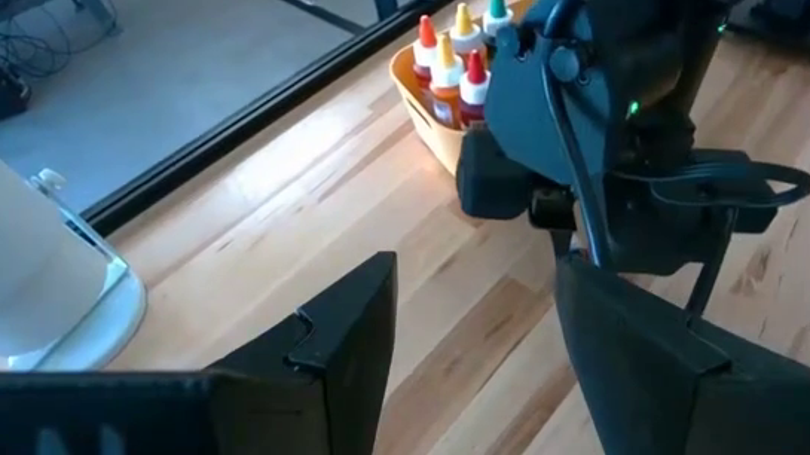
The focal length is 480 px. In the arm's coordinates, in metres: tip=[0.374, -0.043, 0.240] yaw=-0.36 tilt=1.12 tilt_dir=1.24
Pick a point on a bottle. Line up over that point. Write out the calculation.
Bottle: pixel (448, 64)
Going straight down, the gripper lands: below the image
Error right in the image ~ -0.011 m
Error up in the image ~ 0.285 m
Image right, in the arm's axes = (cos(yaw), sin(yaw)) = (cos(-0.36), sin(-0.36)) = (0.936, -0.352)
Image up, in the arm's axes = (-sin(yaw), cos(yaw)) = (0.352, 0.936)
Move = error right * image right + error up * image up = -0.011 * (0.936, -0.352) + 0.285 * (0.352, 0.936) = (0.090, 0.271) m
Target = tip + move = (0.374, -0.043) + (0.090, 0.271) = (0.464, 0.228) m
Length of the move = sqrt(0.090**2 + 0.271**2) = 0.286 m
Lined up before the move (within 0.02 m)? 0.286 >= 0.02, so no
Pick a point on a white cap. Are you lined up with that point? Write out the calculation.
White cap: pixel (471, 91)
Going straight down, the gripper lands: below the image
Error right in the image ~ 0.007 m
Error up in the image ~ 0.258 m
Image right, in the arm's axes = (cos(yaw), sin(yaw)) = (cos(-0.36), sin(-0.36)) = (0.936, -0.352)
Image up, in the arm's axes = (-sin(yaw), cos(yaw)) = (0.352, 0.936)
Move = error right * image right + error up * image up = 0.007 * (0.936, -0.352) + 0.258 * (0.352, 0.936) = (0.097, 0.239) m
Target = tip + move = (0.374, -0.043) + (0.097, 0.239) = (0.471, 0.196) m
Length of the move = sqrt(0.097**2 + 0.239**2) = 0.258 m
Lined up (within 0.02 m)? 0.258 >= 0.02, so no
